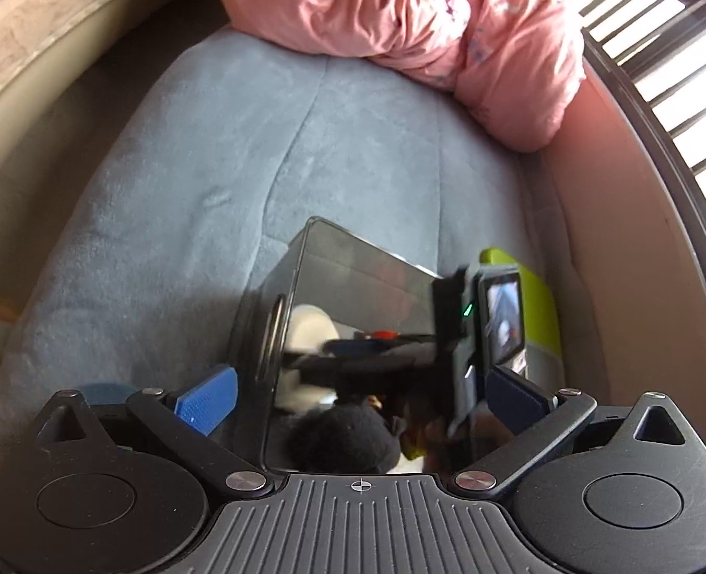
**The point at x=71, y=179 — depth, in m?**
About 0.602 m.

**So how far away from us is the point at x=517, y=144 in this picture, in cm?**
Around 88.2 cm.

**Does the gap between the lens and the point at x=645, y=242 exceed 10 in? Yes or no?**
Yes

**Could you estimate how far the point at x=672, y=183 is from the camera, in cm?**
Depth: 58.8 cm.

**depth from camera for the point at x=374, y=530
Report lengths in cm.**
5.2 cm.

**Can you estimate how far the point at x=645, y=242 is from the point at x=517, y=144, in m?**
Close to 0.418 m.

